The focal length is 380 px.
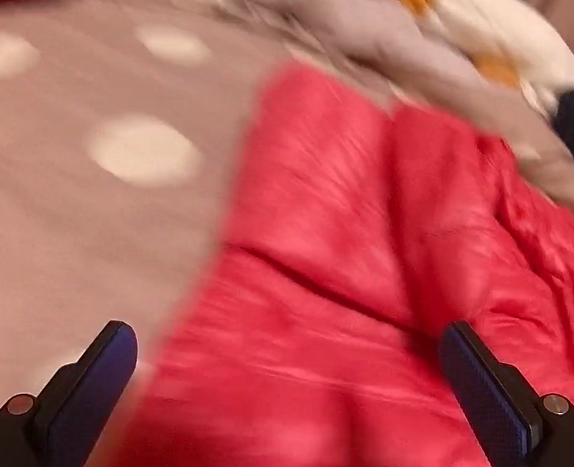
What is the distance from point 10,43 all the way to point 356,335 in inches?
14.54

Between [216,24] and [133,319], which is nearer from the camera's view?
[133,319]

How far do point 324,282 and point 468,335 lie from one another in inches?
3.35

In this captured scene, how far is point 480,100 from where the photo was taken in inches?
17.79

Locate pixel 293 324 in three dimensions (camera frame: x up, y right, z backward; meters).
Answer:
(-0.041, 0.003, -0.167)

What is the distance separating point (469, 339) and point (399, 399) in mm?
70

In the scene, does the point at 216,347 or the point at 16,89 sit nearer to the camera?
the point at 216,347

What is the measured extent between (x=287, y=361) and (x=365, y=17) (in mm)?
492

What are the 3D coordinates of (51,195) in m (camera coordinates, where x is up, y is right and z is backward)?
(0.020, -0.134, -0.186)

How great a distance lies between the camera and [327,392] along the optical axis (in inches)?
5.87

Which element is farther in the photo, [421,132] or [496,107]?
[496,107]

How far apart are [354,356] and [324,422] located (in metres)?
0.034

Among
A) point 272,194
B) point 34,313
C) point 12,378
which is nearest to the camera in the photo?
point 12,378

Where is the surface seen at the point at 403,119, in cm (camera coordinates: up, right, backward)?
(7.5, 7.7, -23.8)

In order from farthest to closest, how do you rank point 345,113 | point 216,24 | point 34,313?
point 216,24
point 345,113
point 34,313

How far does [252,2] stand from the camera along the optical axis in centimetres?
49.9

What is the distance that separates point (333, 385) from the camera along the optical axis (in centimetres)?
15.2

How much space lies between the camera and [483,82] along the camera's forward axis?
1.513 ft

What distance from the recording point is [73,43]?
0.285 metres

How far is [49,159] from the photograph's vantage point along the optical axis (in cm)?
20.0

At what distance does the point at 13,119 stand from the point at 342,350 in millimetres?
252

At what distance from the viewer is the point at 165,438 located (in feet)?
0.425

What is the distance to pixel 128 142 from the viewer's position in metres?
0.237
